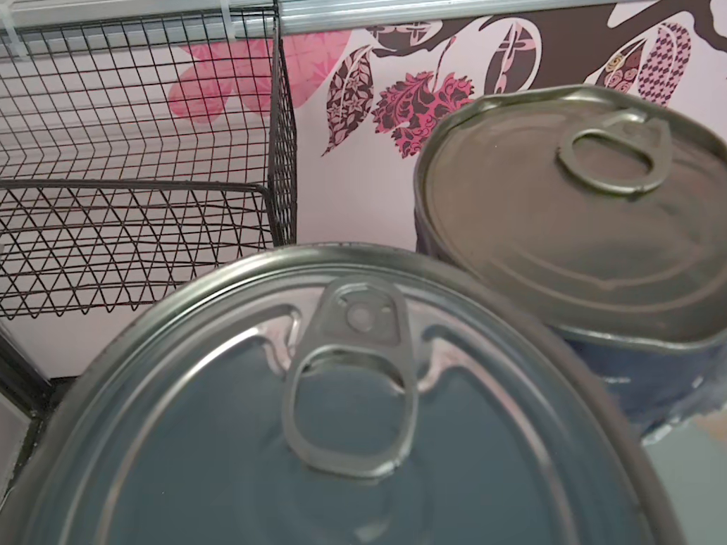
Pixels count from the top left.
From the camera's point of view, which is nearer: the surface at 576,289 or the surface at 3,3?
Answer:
The surface at 576,289.
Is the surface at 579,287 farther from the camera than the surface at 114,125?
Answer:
Nope.
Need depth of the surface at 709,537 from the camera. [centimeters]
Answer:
16.6cm.
